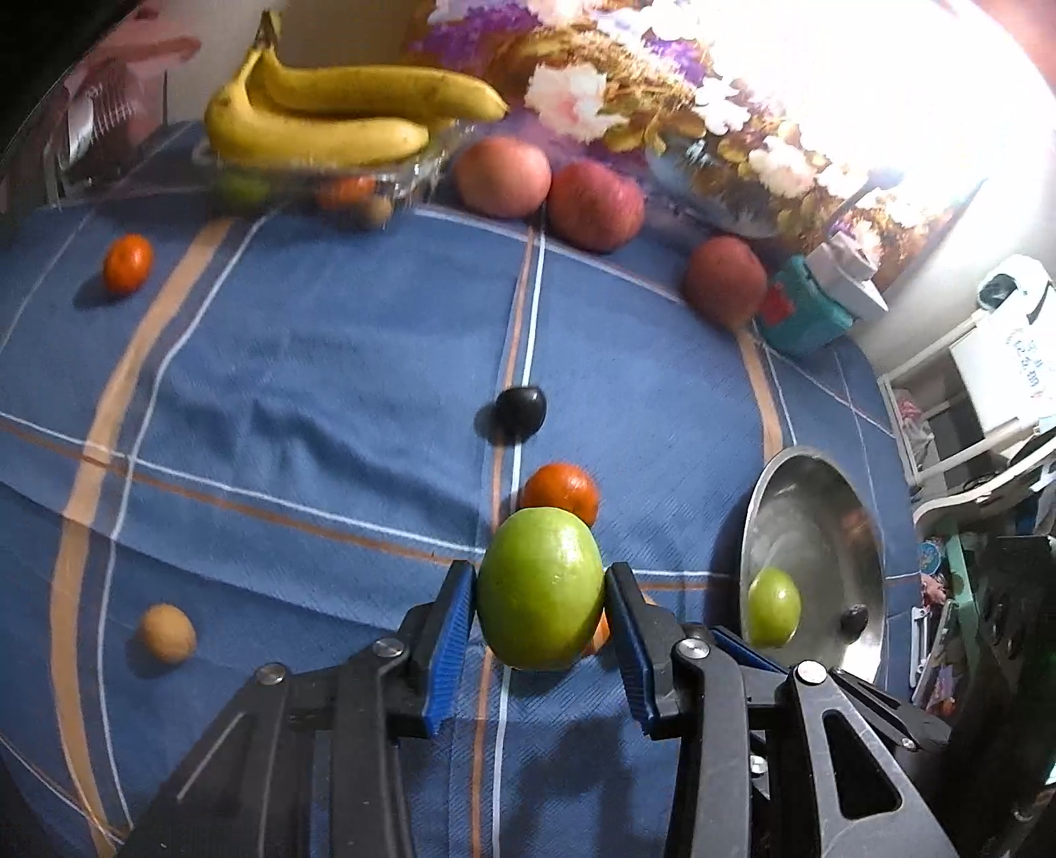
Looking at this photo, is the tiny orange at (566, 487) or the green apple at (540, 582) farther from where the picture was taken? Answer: The tiny orange
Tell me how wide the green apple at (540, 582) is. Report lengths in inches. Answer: 1.4 in
